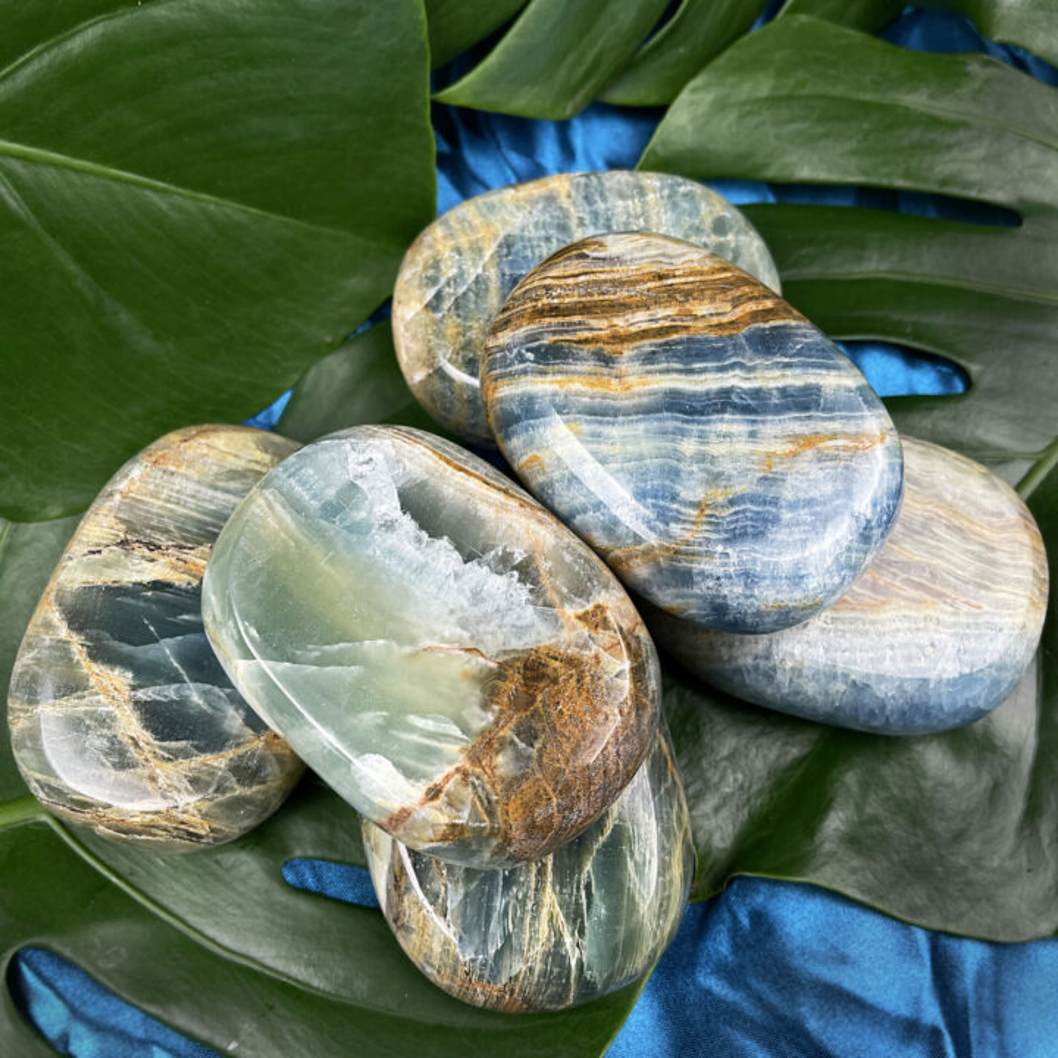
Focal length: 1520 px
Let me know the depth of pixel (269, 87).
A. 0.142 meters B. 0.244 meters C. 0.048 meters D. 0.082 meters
B. 0.244 meters
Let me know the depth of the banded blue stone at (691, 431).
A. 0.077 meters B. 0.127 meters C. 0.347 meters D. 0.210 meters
D. 0.210 meters
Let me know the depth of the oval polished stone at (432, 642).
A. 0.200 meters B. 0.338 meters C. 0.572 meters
A. 0.200 meters
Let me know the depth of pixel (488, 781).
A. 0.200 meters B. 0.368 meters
A. 0.200 meters
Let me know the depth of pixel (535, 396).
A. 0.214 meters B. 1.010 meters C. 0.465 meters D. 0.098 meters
A. 0.214 meters
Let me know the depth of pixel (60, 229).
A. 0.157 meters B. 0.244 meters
B. 0.244 meters
